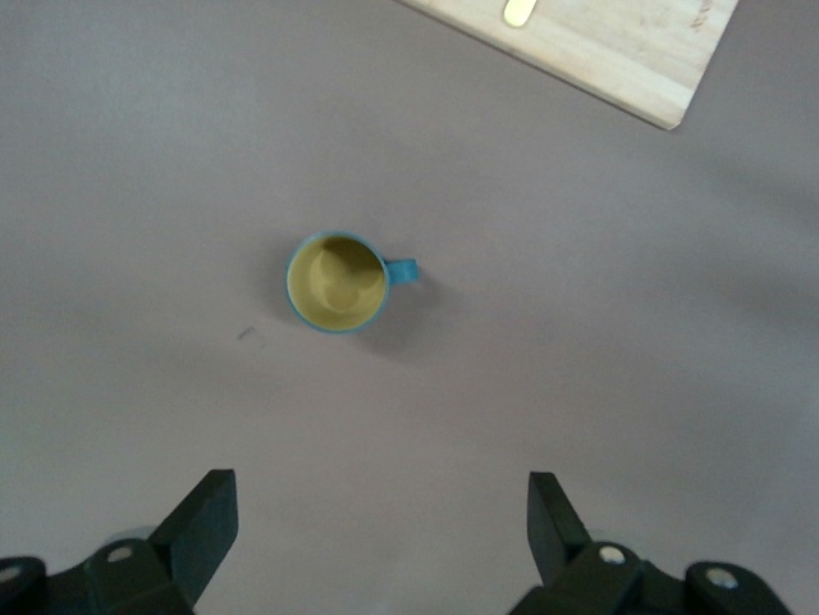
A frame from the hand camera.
<question>Suppose the cup were carried across to the other side of the gripper. Would the gripper then be to the right of it, as the camera sees it?
A) no B) yes</question>
<answer>A</answer>
<question>If you push the cup sideways from its left side, as seen from the camera, does it move toward the gripper or away from the gripper?
A) away from the gripper B) toward the gripper</question>
<answer>B</answer>
